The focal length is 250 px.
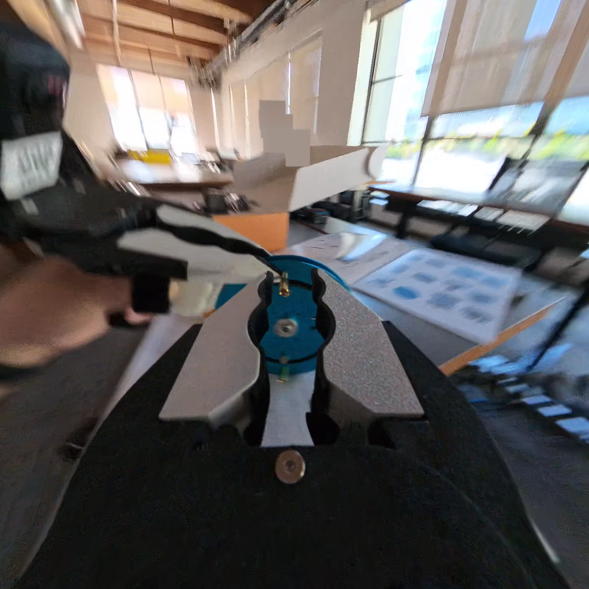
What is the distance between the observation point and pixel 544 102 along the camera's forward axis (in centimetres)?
236.5

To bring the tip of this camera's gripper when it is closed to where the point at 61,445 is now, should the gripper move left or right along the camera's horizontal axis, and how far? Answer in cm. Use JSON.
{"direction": "left", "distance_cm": 16.0}

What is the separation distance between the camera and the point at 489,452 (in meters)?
0.06

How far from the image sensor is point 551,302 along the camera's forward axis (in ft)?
1.44

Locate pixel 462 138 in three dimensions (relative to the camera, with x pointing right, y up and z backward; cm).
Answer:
(205.1, 190.5, -301.2)

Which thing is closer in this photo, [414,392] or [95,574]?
[95,574]

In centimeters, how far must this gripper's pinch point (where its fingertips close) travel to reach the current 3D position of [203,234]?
8.4

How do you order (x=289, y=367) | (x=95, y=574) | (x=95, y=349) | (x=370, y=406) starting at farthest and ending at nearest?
(x=95, y=349), (x=289, y=367), (x=370, y=406), (x=95, y=574)

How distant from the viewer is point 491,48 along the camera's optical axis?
8.442 feet

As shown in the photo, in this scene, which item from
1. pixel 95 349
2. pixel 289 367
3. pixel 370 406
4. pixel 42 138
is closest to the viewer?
pixel 370 406

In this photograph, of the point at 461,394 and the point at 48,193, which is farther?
the point at 48,193

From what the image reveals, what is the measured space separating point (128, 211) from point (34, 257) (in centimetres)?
7.0

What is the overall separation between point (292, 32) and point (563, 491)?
21.339ft

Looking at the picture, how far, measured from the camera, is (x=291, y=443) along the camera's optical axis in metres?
0.18

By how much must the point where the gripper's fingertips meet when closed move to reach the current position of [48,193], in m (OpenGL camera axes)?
(-0.154, 0.051, -0.003)

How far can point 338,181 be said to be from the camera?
59.4 cm

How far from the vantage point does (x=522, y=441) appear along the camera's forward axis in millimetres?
951

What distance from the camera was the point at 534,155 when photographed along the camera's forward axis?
8.286 ft

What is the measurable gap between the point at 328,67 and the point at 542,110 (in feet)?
10.25

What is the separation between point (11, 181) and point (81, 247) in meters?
0.05

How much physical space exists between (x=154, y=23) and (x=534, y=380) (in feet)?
23.07

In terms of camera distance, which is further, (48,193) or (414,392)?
(48,193)

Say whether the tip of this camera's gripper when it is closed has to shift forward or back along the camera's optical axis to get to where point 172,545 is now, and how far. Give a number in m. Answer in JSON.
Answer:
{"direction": "back", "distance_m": 0.113}

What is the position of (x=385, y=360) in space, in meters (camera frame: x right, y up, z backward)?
(0.029, -0.021, -0.079)

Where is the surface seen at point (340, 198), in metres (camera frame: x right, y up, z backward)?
(0.498, 1.030, -2.664)

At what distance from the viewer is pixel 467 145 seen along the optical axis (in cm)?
298.7

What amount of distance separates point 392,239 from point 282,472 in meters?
0.67
